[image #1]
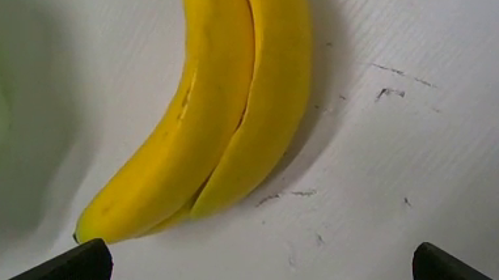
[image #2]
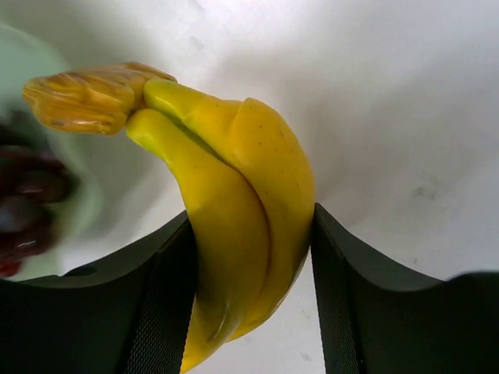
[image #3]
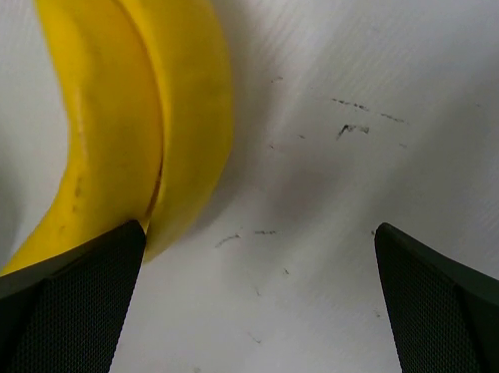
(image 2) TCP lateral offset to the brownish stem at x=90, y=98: 5.3 cm left
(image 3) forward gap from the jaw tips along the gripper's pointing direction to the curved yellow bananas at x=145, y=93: 2.1 cm
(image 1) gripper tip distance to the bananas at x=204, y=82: 8.8 cm
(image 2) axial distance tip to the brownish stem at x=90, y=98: 0.6 cm
